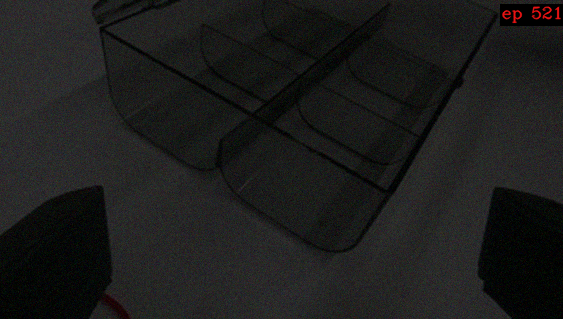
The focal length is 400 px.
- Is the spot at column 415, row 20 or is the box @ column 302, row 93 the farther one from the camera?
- The spot at column 415, row 20
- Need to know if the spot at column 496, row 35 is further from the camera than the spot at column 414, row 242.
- Yes
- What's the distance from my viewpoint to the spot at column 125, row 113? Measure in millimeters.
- 174 millimetres
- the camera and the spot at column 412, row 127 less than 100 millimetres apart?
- No
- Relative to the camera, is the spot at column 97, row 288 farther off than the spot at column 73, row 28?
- No
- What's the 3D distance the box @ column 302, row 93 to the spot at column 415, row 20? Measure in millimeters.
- 116 millimetres
